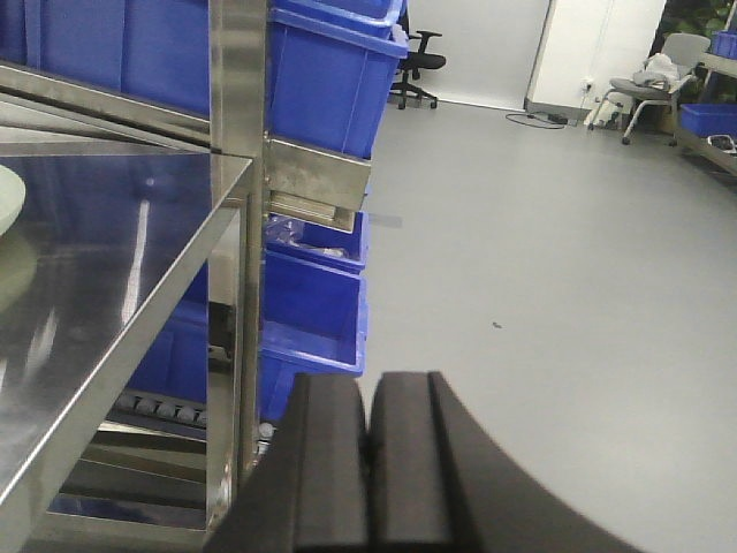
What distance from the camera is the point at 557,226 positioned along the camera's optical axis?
2.684 m

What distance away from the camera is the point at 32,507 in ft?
0.834

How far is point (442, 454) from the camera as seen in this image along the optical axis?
8.9 centimetres

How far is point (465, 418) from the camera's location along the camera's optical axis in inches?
3.78

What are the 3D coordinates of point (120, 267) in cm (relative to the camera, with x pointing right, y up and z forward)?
(-17.5, -0.7, 40.6)

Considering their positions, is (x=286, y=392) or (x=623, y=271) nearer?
(x=286, y=392)

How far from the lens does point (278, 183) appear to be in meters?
0.740

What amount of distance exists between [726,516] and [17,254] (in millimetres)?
1408

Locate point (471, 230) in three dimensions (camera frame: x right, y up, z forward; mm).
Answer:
(469, 122, 2587)

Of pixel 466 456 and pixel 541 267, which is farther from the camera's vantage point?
pixel 541 267

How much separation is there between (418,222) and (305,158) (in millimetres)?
1954

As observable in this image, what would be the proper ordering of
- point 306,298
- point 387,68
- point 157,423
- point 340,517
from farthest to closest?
point 306,298, point 157,423, point 387,68, point 340,517

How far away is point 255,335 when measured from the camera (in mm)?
795

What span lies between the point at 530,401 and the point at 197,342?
33.02 inches

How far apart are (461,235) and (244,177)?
1.946 metres

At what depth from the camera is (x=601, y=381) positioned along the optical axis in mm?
1539

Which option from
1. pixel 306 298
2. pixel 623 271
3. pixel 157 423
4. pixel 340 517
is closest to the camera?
pixel 340 517

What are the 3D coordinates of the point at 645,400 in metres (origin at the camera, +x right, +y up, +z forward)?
(0.718, -0.370, 1.490)

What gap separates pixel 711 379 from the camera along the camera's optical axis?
1.639 m

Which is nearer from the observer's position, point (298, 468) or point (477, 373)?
point (298, 468)

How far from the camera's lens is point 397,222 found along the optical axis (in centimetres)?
266.2

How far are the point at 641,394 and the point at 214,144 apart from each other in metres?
1.315
